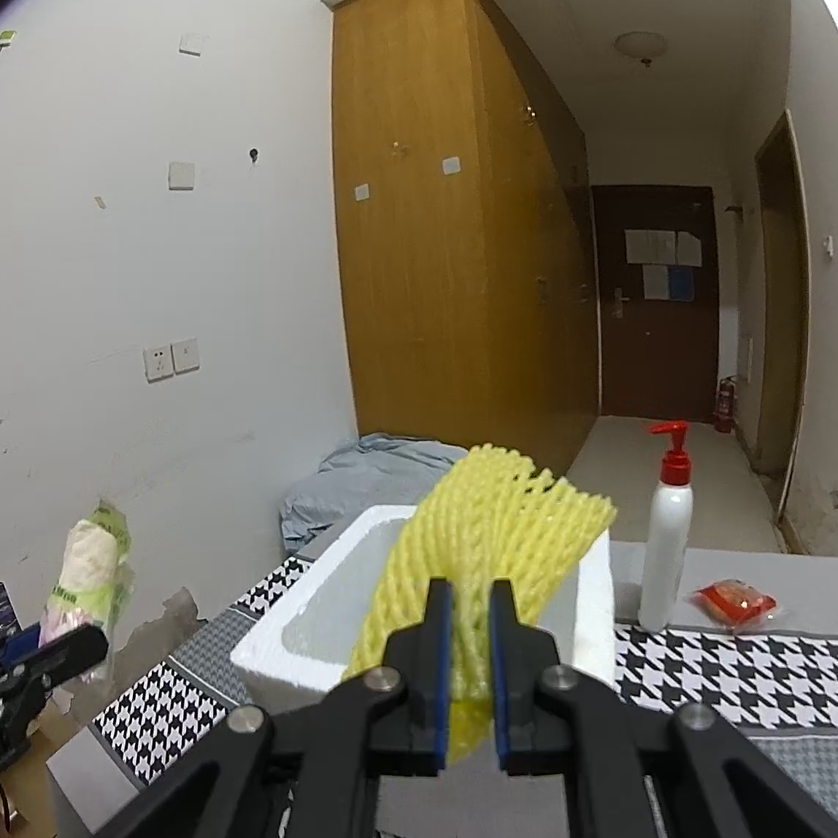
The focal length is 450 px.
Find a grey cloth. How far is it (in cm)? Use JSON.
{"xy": [377, 469], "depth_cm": 152.0}
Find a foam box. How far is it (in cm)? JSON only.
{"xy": [279, 679], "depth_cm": 17.1}
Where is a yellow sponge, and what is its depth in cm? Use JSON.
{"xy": [498, 518], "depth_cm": 15.0}
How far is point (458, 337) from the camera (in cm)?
146.2
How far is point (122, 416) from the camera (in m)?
0.857
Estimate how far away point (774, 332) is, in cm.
212.2
